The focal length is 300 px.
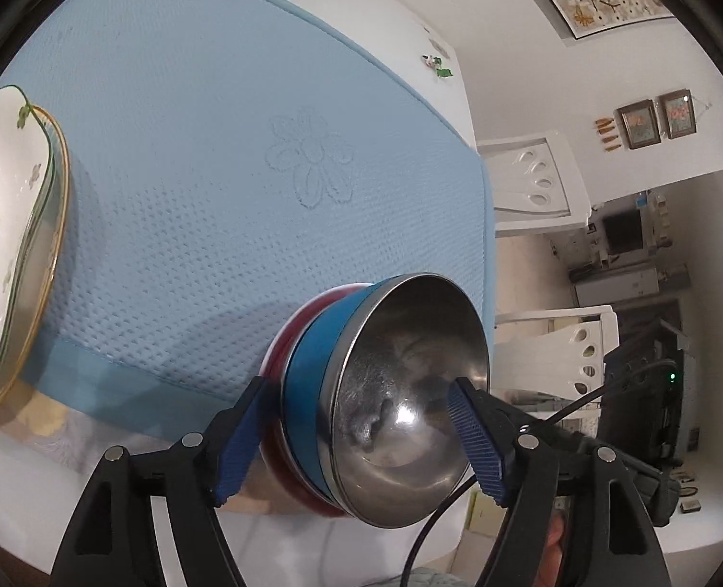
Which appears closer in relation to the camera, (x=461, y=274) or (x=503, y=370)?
(x=461, y=274)

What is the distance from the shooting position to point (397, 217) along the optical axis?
279mm

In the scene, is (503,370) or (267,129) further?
(503,370)

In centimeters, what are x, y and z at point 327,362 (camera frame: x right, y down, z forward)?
(-1.2, 2.5, 10.4)

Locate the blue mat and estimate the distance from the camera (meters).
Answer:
(217, 200), 0.172 meters

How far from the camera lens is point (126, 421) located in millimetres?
113

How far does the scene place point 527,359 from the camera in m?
0.845

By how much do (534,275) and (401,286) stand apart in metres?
3.210

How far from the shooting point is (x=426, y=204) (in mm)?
317

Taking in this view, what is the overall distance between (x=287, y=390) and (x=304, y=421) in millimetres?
18

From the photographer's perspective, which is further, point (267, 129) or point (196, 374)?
point (267, 129)

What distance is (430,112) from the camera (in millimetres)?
386

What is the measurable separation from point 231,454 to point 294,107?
10.54 inches

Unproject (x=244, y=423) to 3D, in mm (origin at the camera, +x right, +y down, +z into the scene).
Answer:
(-38, 42, 84)

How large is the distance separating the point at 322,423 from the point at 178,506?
0.060m

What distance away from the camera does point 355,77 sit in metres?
0.292

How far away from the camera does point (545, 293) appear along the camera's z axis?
9.621 feet

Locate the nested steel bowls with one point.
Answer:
(386, 406)

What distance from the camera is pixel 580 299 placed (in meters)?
3.921
